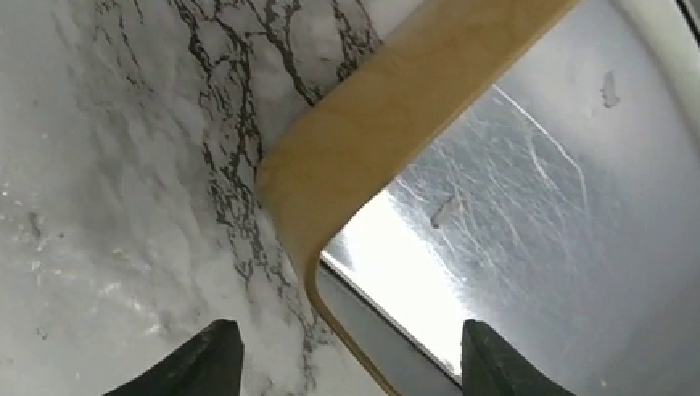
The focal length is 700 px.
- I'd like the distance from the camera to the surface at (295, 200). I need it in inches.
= 5.9
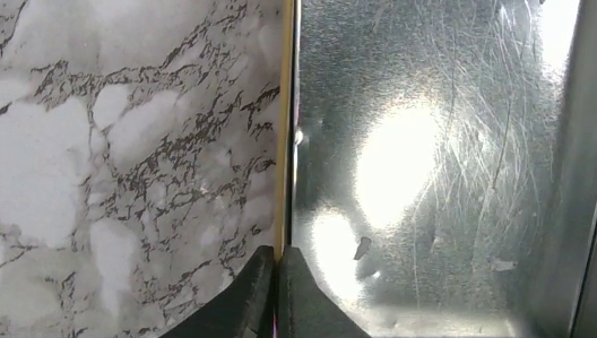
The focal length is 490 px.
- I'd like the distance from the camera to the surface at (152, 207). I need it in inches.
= 7.2
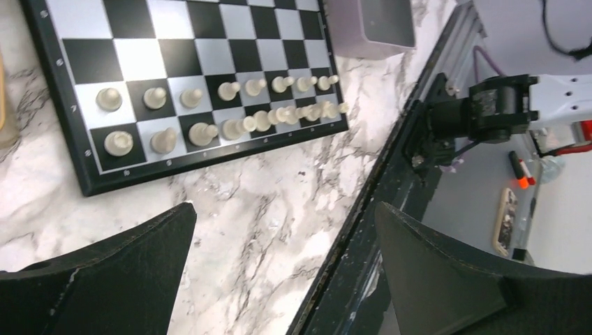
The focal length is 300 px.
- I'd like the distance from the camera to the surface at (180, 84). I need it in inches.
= 10.0
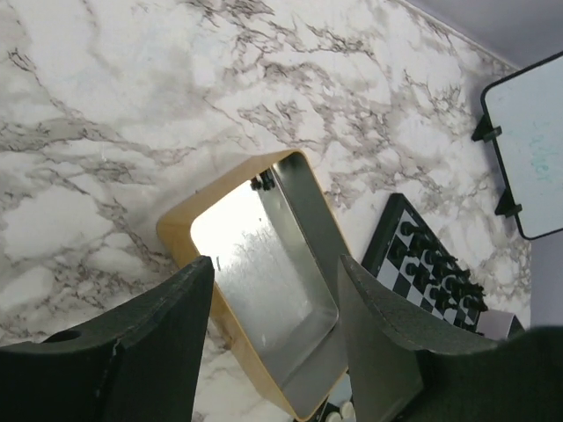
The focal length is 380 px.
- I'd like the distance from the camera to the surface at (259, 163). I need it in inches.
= 11.3
